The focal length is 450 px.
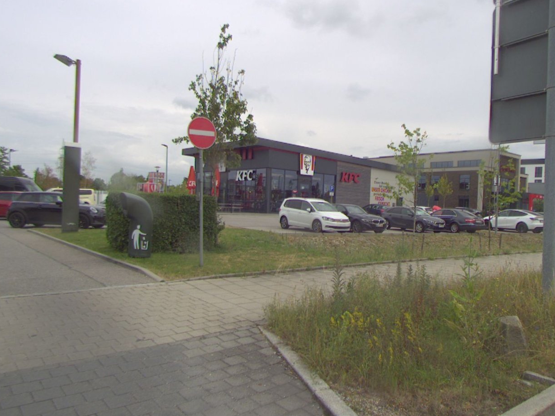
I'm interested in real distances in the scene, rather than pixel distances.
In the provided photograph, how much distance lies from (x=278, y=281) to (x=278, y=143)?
112 ft

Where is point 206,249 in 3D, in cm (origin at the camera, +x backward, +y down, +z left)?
(-1162, 103, 181)

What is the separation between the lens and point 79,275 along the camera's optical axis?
7.86m

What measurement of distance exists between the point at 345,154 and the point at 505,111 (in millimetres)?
38419

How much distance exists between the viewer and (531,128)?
25.9ft

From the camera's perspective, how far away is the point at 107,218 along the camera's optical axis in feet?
37.6

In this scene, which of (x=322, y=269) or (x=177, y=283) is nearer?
(x=177, y=283)

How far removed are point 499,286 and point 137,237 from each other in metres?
7.25

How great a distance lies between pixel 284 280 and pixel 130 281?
8.43 feet

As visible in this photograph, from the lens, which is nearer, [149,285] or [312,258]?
[149,285]

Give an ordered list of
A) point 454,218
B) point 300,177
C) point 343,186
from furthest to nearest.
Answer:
point 343,186, point 300,177, point 454,218

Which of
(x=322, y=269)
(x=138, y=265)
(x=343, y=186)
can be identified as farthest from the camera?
(x=343, y=186)

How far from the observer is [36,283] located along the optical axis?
7128 mm

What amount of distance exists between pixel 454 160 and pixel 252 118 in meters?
60.6

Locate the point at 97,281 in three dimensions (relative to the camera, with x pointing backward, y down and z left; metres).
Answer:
(-7.44, 1.13, 2.90)

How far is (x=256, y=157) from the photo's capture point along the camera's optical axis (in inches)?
1669

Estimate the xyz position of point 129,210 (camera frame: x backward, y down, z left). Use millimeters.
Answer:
(-9738, 42, 3129)

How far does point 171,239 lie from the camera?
11.4 metres

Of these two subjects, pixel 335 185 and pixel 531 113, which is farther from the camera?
pixel 335 185

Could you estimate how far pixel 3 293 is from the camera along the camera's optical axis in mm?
6359

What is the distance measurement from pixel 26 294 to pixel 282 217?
18123mm

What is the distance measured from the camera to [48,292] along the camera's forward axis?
6.51 m

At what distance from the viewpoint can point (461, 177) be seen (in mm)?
61965
